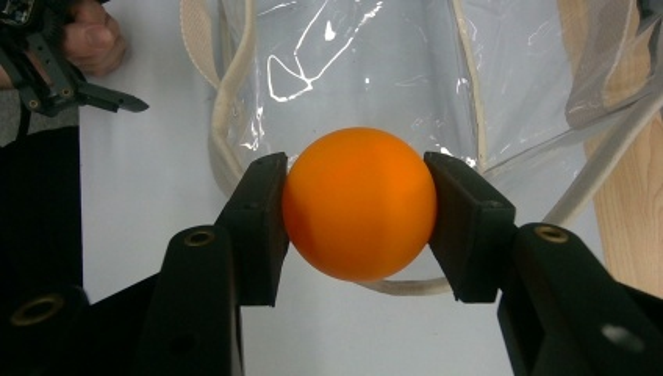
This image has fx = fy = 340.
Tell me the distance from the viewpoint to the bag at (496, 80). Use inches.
Roughly 13.4 in.

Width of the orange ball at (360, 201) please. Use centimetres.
I'd estimate 4.2 cm.

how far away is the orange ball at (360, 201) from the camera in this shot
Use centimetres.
The orange ball at (360, 201) sits about 8.7 cm away.

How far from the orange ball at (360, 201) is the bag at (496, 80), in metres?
About 0.319 m apart.

